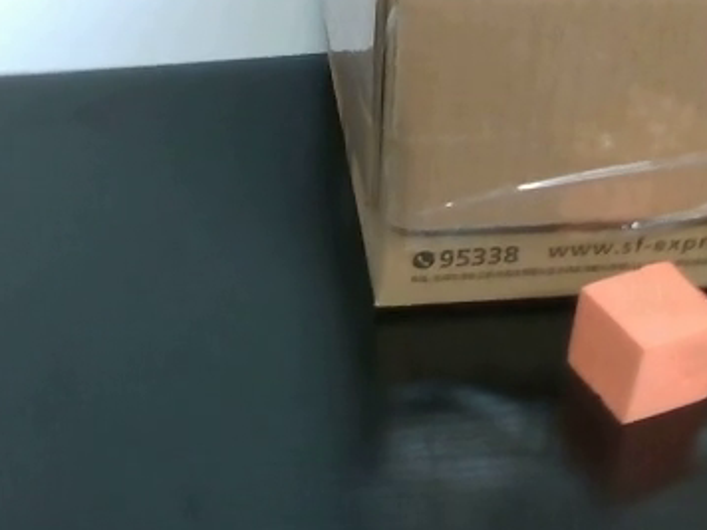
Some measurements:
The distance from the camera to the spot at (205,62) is 0.638 metres.
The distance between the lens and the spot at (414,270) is 0.461 metres.
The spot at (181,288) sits 0.486 metres from the camera.
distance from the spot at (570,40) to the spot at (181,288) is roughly 0.182 metres
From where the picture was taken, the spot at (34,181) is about 0.546 metres away.
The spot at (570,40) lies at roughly 0.403 metres from the camera.
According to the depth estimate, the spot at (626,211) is 0.454 metres from the camera.
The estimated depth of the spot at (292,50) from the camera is 0.648 metres.
